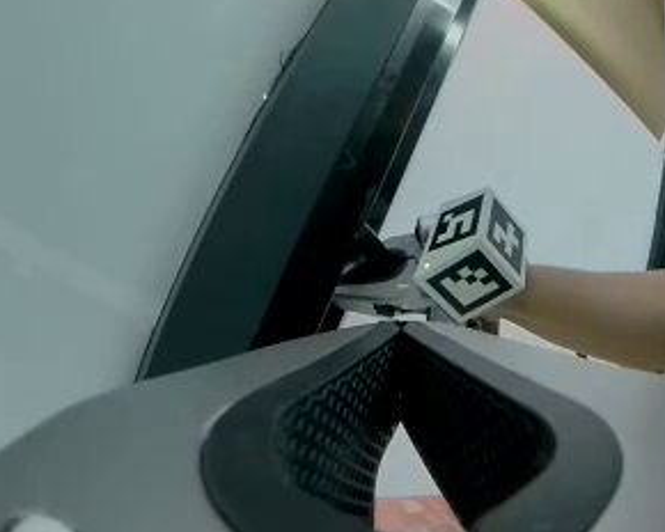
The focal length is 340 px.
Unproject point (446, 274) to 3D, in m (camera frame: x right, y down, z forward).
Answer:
(0.083, 0.008, 0.251)

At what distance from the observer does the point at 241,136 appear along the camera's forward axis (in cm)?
31.3

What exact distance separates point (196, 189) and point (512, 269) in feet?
0.920

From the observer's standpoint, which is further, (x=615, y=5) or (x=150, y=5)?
(x=615, y=5)

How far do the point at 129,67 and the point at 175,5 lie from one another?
7.3cm

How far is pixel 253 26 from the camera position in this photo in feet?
0.936

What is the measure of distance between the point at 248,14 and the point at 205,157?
147mm

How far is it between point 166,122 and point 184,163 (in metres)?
0.042

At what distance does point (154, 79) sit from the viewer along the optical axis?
0.276 metres

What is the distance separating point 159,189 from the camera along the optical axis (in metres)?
0.306

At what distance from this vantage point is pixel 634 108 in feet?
1.524

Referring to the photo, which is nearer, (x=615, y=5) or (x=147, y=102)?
(x=147, y=102)

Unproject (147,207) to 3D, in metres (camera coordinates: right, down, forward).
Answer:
(-0.170, -0.046, 0.308)

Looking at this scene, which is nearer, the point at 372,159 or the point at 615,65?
the point at 372,159

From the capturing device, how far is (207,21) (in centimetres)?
27.2

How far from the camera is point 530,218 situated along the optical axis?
1.412 ft

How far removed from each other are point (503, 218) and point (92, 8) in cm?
40.8

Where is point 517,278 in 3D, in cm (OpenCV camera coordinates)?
(13.6, 1.5, 24.1)

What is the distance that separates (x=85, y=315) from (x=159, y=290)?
0.076m

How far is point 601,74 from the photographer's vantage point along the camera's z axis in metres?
0.417

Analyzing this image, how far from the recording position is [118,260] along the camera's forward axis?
312 millimetres
